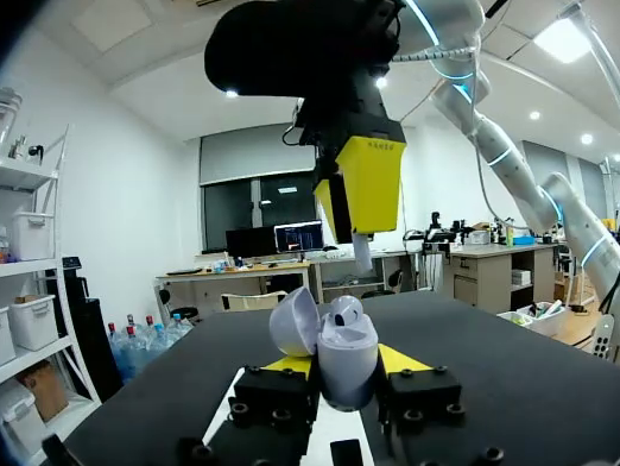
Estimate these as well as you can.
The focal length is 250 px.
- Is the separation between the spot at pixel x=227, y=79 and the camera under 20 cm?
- Yes.
